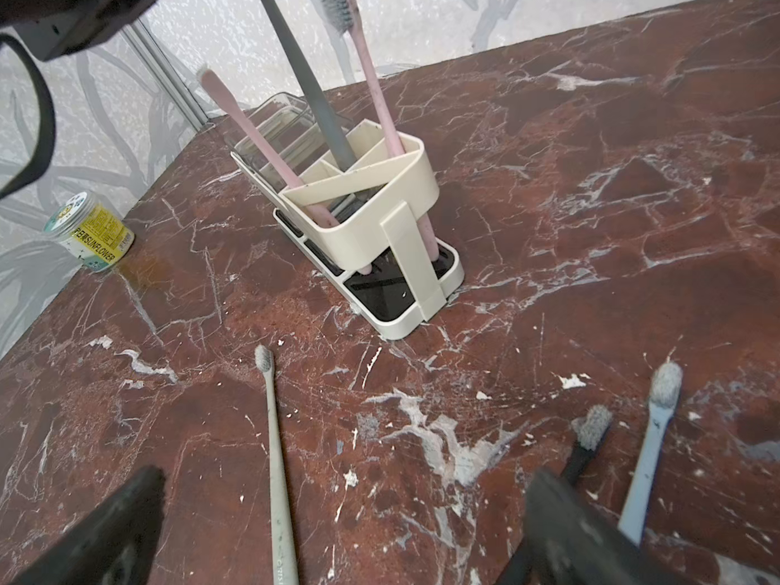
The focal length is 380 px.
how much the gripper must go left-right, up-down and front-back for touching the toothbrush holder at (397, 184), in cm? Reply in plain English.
That's 3.0 centimeters right, 3.2 centimeters up and 14.6 centimeters forward.
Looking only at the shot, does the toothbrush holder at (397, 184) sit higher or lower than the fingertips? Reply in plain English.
The toothbrush holder at (397, 184) is higher in the shot.
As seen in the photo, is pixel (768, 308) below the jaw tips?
No.
